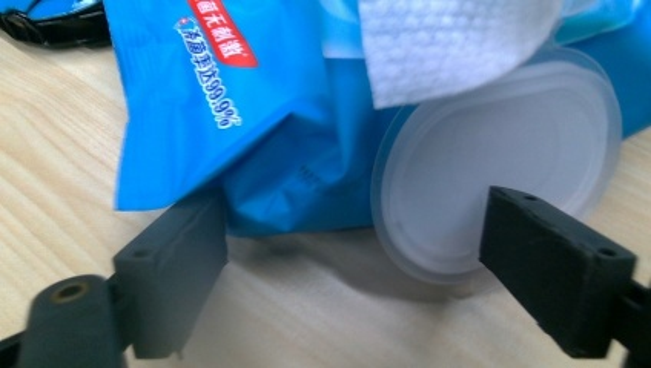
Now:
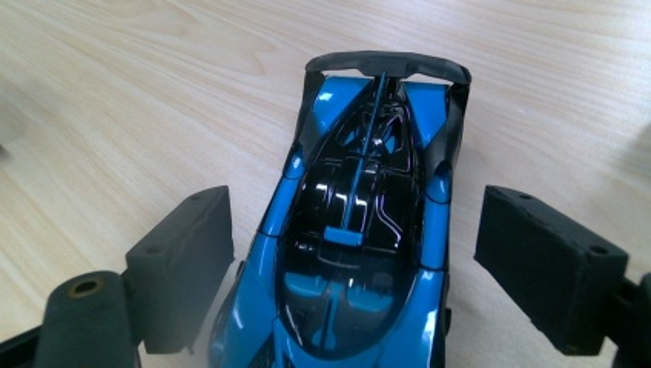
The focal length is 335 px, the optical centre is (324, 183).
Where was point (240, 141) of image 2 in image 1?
out of view
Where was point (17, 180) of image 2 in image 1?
out of view
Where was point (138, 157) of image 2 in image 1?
out of view
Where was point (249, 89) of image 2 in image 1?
out of view
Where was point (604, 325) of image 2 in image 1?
on the gripper
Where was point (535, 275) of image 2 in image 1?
on the gripper
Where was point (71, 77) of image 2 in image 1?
out of view
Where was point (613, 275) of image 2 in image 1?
on the gripper
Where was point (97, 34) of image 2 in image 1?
out of view
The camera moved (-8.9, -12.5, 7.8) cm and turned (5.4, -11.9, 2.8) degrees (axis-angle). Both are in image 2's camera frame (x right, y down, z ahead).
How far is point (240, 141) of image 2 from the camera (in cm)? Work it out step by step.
In image 1: out of view, so can't triangulate
Depth by eye ≈ 17.1 cm
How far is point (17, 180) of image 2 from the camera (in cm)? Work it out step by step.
In image 1: out of view, so can't triangulate
Depth by eye ≈ 17.6 cm
